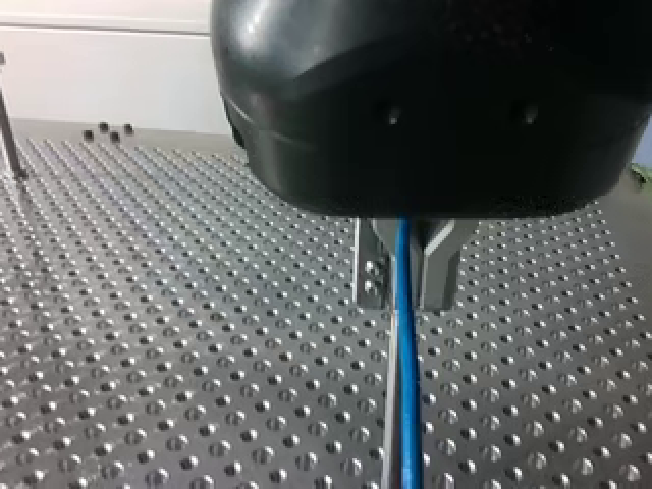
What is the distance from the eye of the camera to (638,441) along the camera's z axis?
276 mm

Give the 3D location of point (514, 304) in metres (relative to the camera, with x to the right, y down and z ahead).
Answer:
(0.118, 0.038, 0.379)

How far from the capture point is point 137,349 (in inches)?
13.65

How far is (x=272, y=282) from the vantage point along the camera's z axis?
1.341ft

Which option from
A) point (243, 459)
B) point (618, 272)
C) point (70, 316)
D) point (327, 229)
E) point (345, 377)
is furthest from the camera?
point (327, 229)

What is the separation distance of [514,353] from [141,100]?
1.023 meters

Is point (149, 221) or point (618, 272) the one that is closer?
point (618, 272)

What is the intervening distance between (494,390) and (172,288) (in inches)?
8.33

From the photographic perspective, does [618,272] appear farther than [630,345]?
Yes

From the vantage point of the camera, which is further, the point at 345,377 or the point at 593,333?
the point at 593,333

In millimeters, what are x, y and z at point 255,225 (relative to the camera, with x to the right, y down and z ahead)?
(-54, -15, 486)

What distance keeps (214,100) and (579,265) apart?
2.876ft

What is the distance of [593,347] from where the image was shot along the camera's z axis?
340mm

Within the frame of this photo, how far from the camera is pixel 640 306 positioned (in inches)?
14.81

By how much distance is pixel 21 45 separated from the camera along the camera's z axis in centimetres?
120.0

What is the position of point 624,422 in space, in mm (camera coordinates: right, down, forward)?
(143, 86, 287)

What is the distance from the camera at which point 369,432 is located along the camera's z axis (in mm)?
285

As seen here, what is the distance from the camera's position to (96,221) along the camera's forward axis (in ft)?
1.624

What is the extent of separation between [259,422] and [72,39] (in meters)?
1.077

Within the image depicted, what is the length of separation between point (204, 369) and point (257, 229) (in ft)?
0.553

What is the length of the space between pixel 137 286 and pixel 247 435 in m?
0.157

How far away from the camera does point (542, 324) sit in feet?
1.186

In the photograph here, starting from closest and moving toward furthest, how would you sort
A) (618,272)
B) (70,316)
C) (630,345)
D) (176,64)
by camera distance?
1. (630,345)
2. (70,316)
3. (618,272)
4. (176,64)
